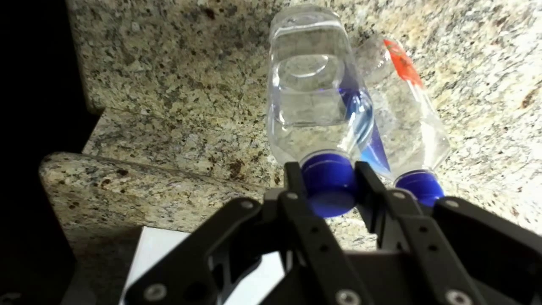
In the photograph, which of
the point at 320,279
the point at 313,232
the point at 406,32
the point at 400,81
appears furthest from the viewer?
the point at 406,32

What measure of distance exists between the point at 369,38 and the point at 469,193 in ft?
1.089

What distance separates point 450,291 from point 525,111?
0.422 metres

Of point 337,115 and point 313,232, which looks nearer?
point 313,232

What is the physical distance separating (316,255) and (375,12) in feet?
0.904

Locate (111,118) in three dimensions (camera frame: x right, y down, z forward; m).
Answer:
(-0.196, -0.042, 0.376)

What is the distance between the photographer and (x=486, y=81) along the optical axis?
351 mm

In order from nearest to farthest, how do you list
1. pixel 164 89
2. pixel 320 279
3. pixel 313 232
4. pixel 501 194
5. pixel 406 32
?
pixel 320 279
pixel 313 232
pixel 406 32
pixel 164 89
pixel 501 194

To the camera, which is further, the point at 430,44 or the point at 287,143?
the point at 430,44

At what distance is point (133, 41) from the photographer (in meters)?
0.317

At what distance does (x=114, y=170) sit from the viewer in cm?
32.2

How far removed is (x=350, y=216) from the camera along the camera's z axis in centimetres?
37.8

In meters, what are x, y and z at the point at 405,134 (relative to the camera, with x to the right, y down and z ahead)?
(0.102, -0.014, 0.238)

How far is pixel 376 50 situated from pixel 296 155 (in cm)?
18.9

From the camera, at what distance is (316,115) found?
0.605ft

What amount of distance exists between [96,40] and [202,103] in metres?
0.126

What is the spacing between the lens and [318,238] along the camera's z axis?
0.308 ft

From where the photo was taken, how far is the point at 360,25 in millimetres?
303

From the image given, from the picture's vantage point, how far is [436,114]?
9.70 inches

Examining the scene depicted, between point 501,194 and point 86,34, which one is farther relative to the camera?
point 501,194

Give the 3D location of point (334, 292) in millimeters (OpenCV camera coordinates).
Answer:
(14, 32, 71)

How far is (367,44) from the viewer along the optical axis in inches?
12.42

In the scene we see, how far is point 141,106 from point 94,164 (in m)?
0.096
